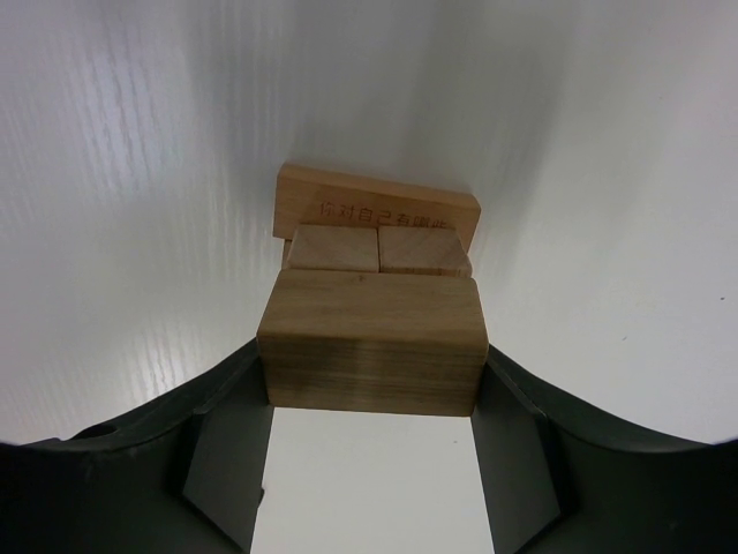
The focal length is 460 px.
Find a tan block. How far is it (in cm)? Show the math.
Pixel: (388, 343)
Endpoints: (257, 337), (486, 347)
Size in pixels = √((486 − 257)² + (347 − 337)²) = 229 px
Real size ≈ 5.9 cm
Distance = focal length × real size / size in pixels = 460 × 5.9 / 229 = 11.9 cm
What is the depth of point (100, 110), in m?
0.16
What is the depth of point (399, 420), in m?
0.25
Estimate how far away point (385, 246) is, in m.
0.16
